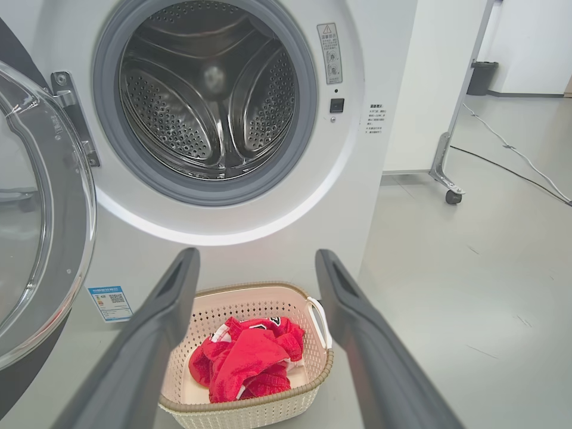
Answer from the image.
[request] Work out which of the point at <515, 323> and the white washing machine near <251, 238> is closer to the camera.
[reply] The white washing machine near <251, 238>.
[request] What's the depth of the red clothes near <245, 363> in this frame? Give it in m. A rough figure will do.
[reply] 0.42 m.
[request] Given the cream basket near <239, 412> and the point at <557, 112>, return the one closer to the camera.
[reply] The cream basket near <239, 412>.
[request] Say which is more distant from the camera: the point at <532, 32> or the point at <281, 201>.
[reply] The point at <532, 32>.
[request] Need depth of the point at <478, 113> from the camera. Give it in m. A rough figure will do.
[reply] 2.35 m.
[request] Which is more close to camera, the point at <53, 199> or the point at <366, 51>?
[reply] The point at <53, 199>.
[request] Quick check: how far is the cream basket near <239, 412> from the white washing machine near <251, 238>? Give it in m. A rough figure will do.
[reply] 0.27 m.
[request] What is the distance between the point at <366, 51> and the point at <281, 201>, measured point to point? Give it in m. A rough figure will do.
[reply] 0.27 m.
